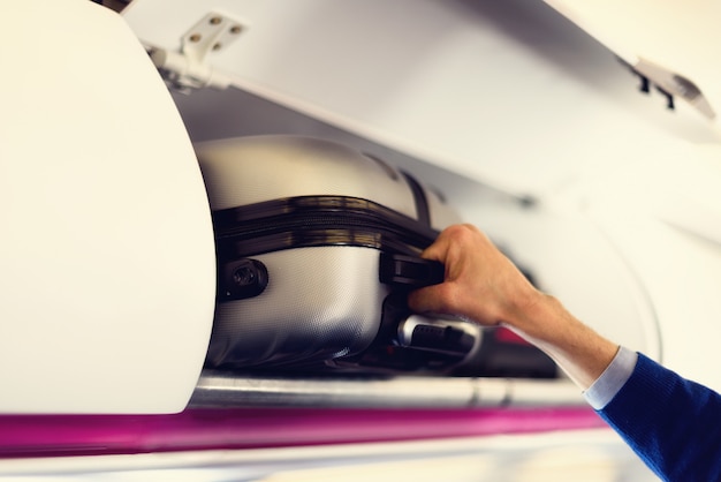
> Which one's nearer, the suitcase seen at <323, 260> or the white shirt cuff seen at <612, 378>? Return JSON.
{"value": "suitcase"}
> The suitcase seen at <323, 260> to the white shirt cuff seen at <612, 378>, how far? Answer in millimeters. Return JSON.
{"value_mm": 443}
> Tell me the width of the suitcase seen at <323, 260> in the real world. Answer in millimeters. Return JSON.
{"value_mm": 374}
